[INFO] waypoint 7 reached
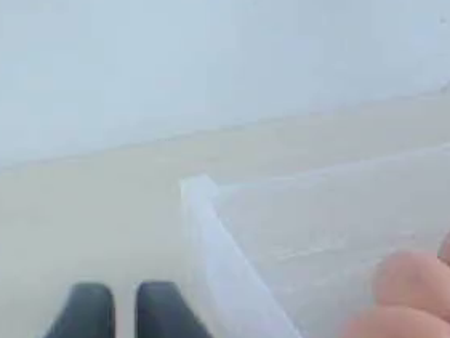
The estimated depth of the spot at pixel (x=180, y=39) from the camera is 60.6 centimetres.
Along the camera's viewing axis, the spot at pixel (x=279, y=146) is 61.7 centimetres out.
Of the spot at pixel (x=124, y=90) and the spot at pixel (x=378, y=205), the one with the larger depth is the spot at pixel (x=124, y=90).
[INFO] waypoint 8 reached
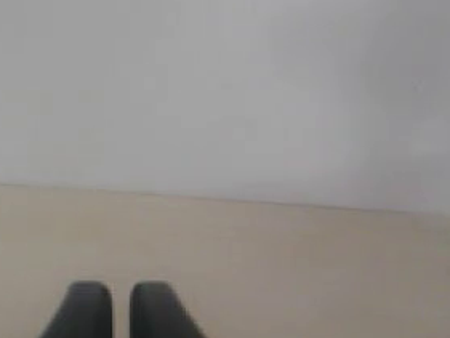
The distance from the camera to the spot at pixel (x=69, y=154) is 64.1 centimetres.
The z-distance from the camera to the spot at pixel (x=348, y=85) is 62.2 centimetres.
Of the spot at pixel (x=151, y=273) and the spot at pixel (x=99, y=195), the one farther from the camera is the spot at pixel (x=99, y=195).
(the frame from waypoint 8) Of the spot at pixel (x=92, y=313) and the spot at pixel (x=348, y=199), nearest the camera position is the spot at pixel (x=92, y=313).
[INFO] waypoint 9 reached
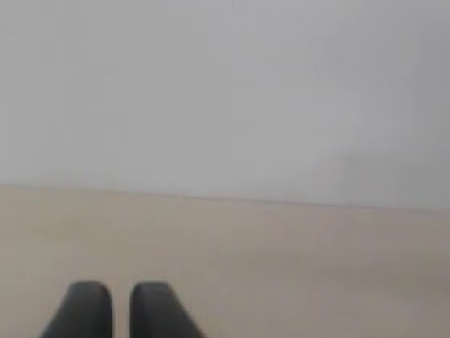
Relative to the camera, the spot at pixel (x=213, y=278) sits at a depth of 54.5 centimetres.
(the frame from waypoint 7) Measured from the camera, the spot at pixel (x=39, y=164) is 61.7 centimetres away.
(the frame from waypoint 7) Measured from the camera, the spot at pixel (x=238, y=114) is 65.1 centimetres away.
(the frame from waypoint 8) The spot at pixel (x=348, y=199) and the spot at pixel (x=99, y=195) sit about 20.4 centimetres from each other.
